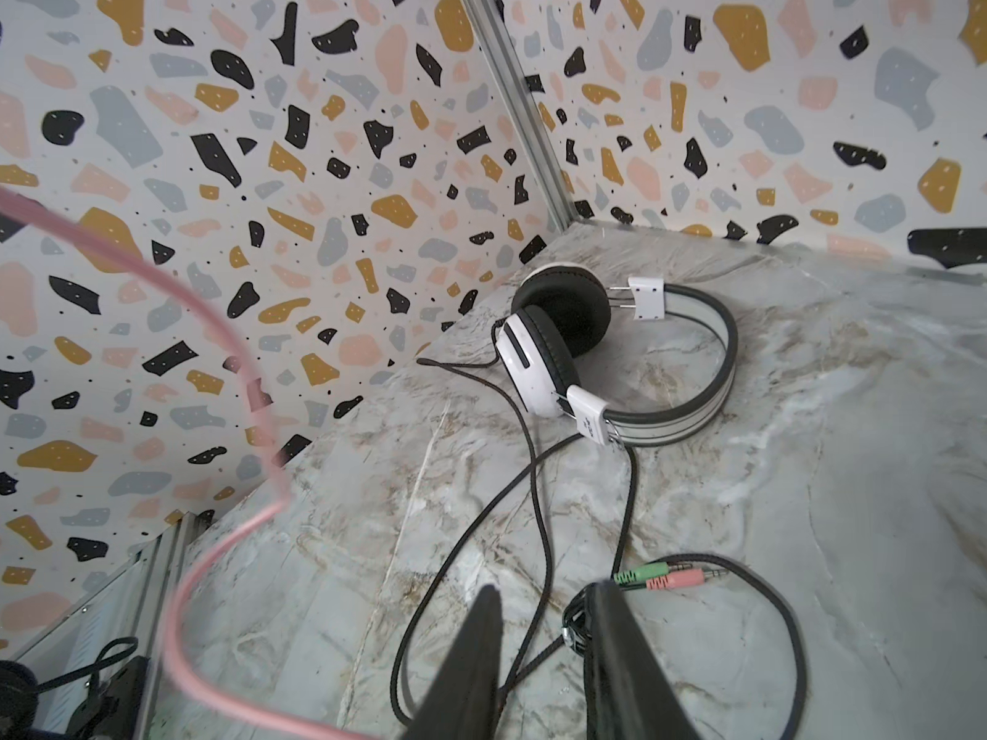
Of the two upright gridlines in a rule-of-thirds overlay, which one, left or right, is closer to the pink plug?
right
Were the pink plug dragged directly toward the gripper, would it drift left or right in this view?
left
